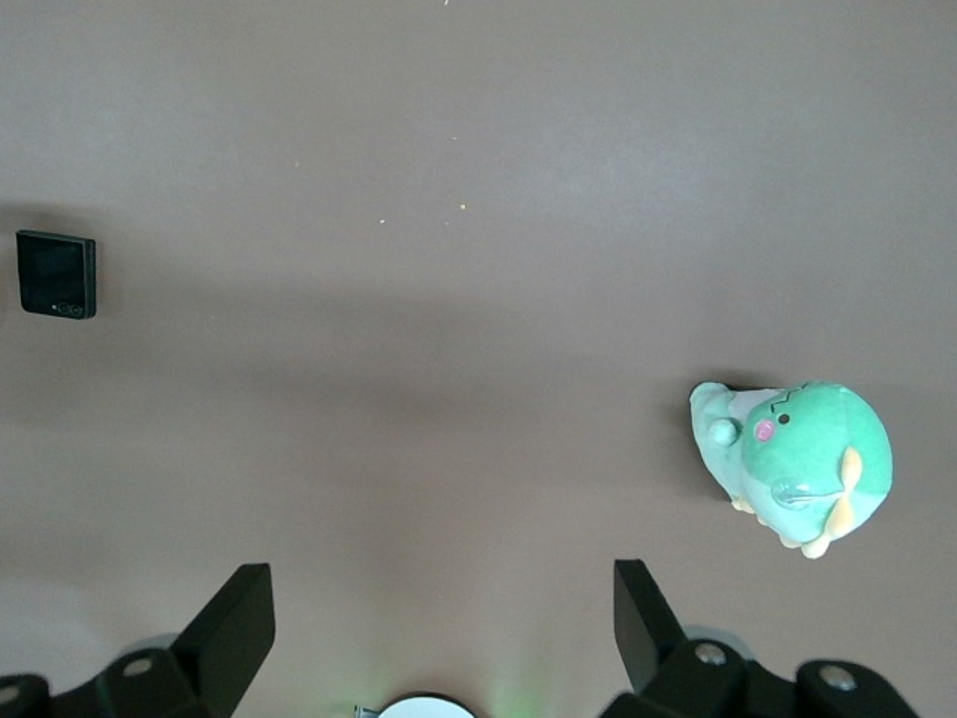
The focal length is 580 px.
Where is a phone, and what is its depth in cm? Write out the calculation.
Pixel: (57, 274)
Edges: (56, 234), (56, 316)
Size in pixels = 316 − 234 = 82 px
True size ≈ 8.4 cm
Depth = focal length × true size ÷ size in pixels = 580 × 8.4 ÷ 82 = 59.4 cm
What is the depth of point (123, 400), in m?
0.627
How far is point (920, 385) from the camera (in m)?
0.565
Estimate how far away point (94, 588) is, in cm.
68.5
